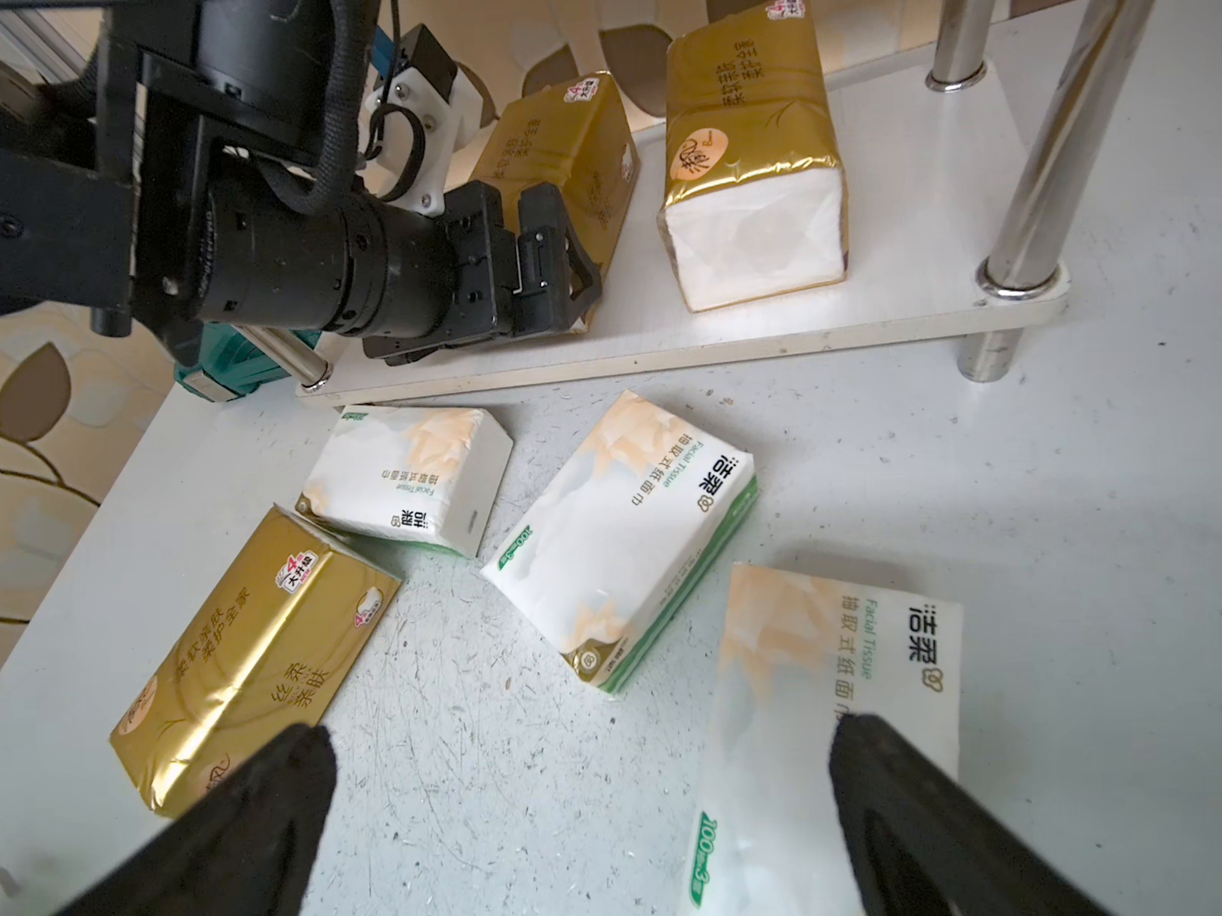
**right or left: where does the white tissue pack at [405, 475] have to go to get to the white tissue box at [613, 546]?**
right

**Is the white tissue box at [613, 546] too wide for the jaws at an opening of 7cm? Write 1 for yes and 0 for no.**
1

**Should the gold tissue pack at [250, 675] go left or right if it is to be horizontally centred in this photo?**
right

